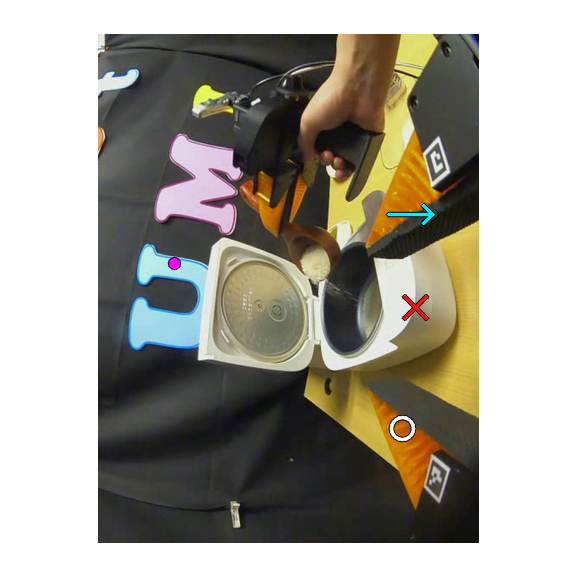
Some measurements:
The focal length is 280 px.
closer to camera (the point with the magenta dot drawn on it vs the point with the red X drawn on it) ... The point with the red X drawn on it
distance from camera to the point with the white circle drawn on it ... 10.5 centimeters
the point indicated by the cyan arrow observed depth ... 9.0 centimeters
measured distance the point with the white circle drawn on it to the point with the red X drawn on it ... 22.6 centimeters
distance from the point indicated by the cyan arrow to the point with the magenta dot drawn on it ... 83.9 centimeters
